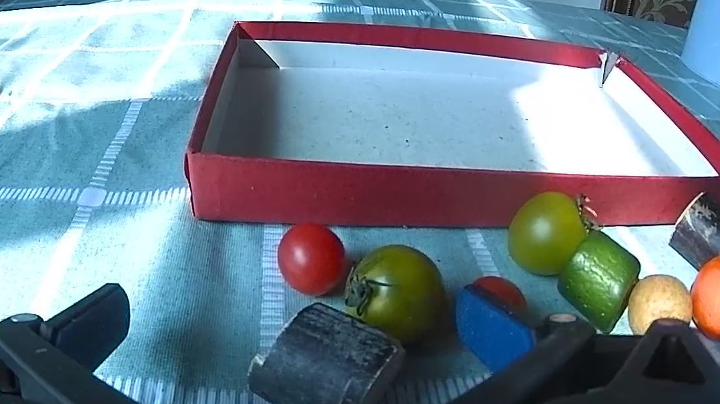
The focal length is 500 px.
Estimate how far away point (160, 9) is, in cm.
47.9
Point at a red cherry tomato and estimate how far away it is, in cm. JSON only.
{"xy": [313, 267], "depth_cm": 17.5}
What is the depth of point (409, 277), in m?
0.154
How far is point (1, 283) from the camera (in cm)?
17.3
